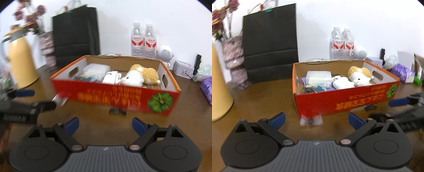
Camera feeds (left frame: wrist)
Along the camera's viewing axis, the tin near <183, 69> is 358 mm out.
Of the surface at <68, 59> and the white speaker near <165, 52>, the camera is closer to the white speaker near <165, 52>.
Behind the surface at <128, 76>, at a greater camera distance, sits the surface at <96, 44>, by 182 mm.
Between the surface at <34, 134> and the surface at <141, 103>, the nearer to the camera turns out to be the surface at <34, 134>.
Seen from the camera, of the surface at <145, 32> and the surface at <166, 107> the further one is the surface at <145, 32>.
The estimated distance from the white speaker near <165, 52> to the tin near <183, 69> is 127 mm.
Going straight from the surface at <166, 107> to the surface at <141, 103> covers 62 mm.
